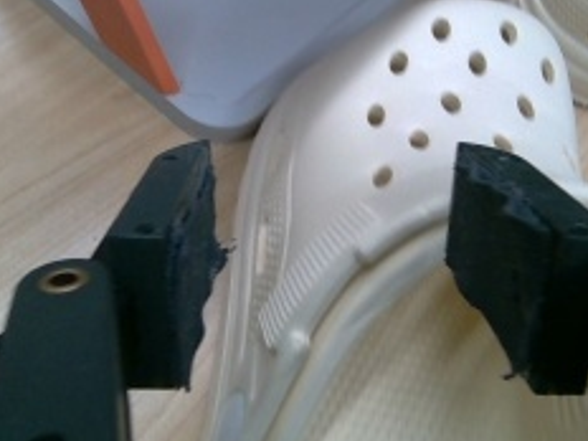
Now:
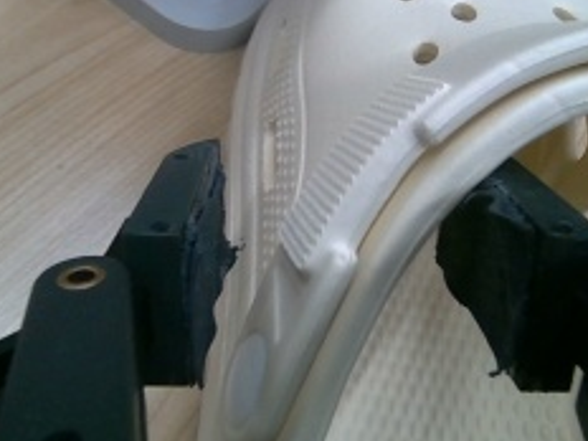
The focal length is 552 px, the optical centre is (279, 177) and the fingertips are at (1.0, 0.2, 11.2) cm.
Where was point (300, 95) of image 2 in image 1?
[287, 200]
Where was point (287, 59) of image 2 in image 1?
[281, 165]
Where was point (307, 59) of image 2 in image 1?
[295, 170]
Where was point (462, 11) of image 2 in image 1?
[418, 138]
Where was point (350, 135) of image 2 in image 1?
[314, 247]
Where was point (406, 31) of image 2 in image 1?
[372, 154]
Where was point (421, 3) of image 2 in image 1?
[387, 130]
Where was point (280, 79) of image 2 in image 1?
[275, 181]
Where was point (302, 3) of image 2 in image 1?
[296, 119]
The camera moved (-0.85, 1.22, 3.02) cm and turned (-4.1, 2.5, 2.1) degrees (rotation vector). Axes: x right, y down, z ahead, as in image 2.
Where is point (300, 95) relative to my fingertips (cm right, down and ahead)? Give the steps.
Match in image 1: (287, 200)
Lens distortion: small
Without the rotation = (287, 200) rotated by (4.1, -2.5, -2.1) degrees = (263, 161)
Shift in y = 161 - 95 = 66 px
Pixels from centre = 161 - 177 = -16 px
Depth = (focal length · move down - pixels from centre · move ahead) / shift = (552 · 1.22 - (-16) · 3.02) / 66 = (673.44 - (-48.32)) / 66 = 721.76 / 66 = 10.9 cm
Right of the camera = (x - centre x) · depth / focal length = (300 - 279) · 10.9 / 552 = 0.4 cm
Down from the camera = (y - centre y) · depth / focal length = (95 - 177) · 10.9 / 552 = -1.6 cm
From the fingertips = (right, down, depth) - fingertips = (0.4, -1.6, 10.9) - (1.0, 0.2, 11.2) = (-0.6, -1.8, -0.3) cm
Would the fingertips close on that exact spot? no
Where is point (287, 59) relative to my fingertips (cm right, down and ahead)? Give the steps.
Match in image 1: (281, 165)
Lens distortion: small
Without the rotation = (281, 165) rotated by (4.1, -2.5, -2.1) degrees = (256, 126)
Shift in y = 126 - 59 = 67 px
Pixels from centre = 126 - 177 = -51 px
Depth = (focal length · move down - pixels from centre · move ahead) / shift = (552 · 1.22 - (-51) · 3.02) / 67 = (673.44 - (-154.02)) / 67 = 827.46 / 67 = 12.4 cm
Right of the camera = (x - centre x) · depth / focal length = (287 - 279) · 12.4 / 552 = 0.2 cm
Down from the camera = (y - centre y) · depth / focal length = (59 - 177) · 12.4 / 552 = -2.7 cm
From the fingertips = (right, down, depth) - fingertips = (0.2, -2.7, 12.4) - (1.0, 0.2, 11.2) = (-0.8, -2.9, 1.2) cm
Would the fingertips close on that exact spot? no
